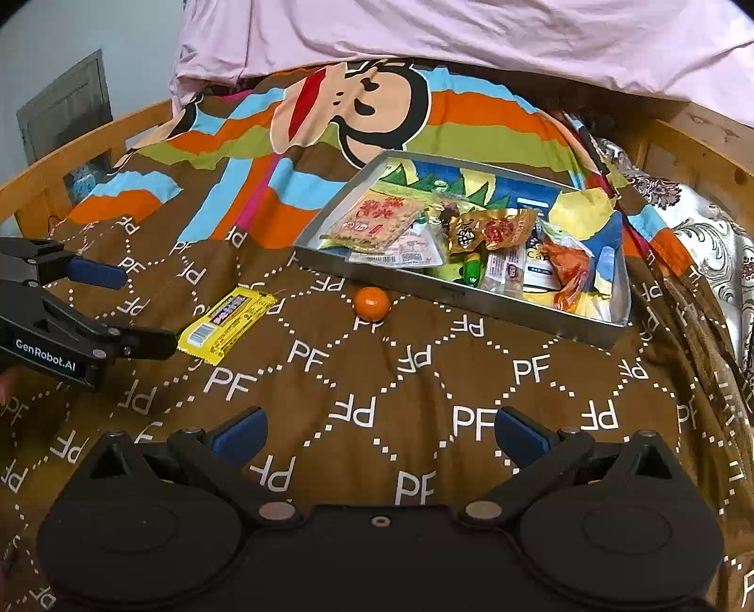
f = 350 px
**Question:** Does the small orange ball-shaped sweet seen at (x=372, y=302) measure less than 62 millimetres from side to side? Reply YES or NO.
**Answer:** YES.

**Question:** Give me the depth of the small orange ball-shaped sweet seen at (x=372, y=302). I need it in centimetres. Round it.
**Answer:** 32 centimetres.

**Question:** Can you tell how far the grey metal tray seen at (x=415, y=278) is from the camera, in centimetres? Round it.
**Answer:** 33 centimetres.

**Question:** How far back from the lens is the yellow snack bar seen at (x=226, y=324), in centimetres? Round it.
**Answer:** 30 centimetres.

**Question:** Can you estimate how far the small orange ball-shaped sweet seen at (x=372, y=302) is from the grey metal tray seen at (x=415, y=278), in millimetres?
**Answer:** 47 millimetres.

